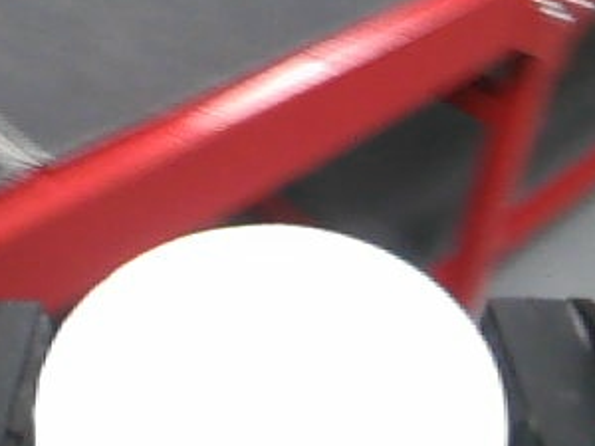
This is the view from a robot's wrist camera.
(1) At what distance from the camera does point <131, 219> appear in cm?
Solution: 69.2
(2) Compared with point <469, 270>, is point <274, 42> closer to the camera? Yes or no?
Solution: yes
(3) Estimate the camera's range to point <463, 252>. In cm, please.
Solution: 129.8
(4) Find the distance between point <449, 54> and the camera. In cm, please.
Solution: 89.2
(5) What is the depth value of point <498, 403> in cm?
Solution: 10.0
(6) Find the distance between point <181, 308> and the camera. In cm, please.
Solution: 11.3
